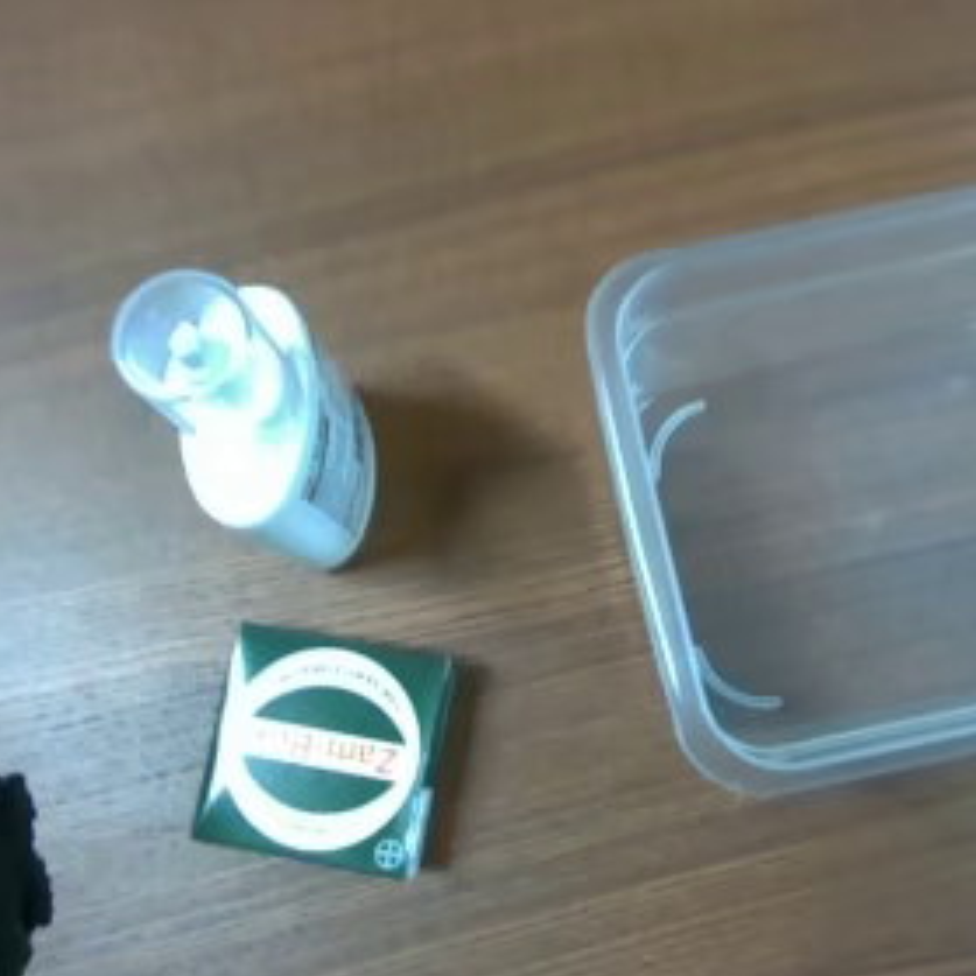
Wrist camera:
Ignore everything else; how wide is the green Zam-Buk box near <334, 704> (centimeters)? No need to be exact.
6

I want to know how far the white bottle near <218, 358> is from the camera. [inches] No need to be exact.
9

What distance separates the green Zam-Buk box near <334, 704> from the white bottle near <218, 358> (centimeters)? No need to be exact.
13

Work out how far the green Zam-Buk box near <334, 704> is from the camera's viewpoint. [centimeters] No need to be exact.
33

